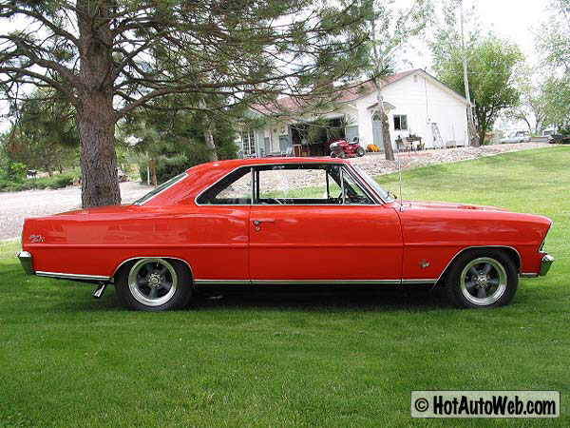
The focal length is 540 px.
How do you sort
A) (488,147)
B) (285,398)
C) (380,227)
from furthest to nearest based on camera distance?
(488,147), (380,227), (285,398)

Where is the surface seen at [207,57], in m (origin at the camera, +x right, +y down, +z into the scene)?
(-0.98, -1.98, 6.83)

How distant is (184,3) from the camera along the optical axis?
598 cm

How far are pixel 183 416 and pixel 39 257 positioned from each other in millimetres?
2948

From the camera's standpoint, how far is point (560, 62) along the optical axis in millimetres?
36375

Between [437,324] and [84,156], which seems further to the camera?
[84,156]

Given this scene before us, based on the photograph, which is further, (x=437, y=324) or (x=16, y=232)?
(x=16, y=232)

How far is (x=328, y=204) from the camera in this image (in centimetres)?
531

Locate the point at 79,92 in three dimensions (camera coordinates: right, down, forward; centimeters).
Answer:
(-293, -172, 768)

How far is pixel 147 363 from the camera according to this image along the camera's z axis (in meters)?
3.77

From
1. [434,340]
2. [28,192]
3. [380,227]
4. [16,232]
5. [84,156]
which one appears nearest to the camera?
[434,340]

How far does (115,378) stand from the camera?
3516 millimetres

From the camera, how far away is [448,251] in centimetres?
507

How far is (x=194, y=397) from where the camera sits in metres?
3.22

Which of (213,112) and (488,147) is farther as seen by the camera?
(488,147)

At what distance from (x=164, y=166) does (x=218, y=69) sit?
19984 mm

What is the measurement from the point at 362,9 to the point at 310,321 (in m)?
3.93

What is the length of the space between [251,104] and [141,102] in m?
1.59

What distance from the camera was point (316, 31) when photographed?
6723 millimetres

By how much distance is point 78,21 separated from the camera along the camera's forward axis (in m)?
7.39

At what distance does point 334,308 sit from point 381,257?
760 millimetres

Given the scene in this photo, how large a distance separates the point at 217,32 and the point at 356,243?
320cm

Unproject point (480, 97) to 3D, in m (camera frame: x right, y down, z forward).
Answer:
(15.31, -9.13, 42.31)
